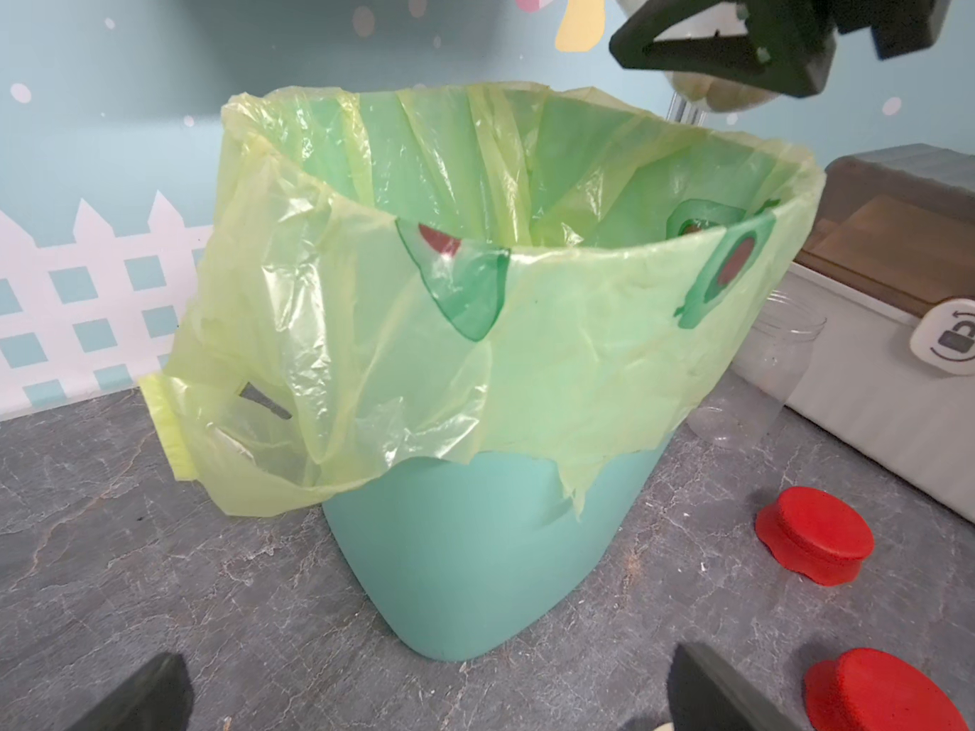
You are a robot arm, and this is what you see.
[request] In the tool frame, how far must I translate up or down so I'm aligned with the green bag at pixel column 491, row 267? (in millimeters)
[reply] up by 65 millimeters
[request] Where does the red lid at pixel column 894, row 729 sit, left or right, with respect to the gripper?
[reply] right
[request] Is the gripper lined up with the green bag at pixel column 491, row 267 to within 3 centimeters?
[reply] no
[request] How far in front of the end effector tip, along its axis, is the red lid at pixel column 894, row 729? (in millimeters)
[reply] 96 millimeters
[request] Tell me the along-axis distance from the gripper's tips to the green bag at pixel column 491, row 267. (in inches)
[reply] 2.2 inches
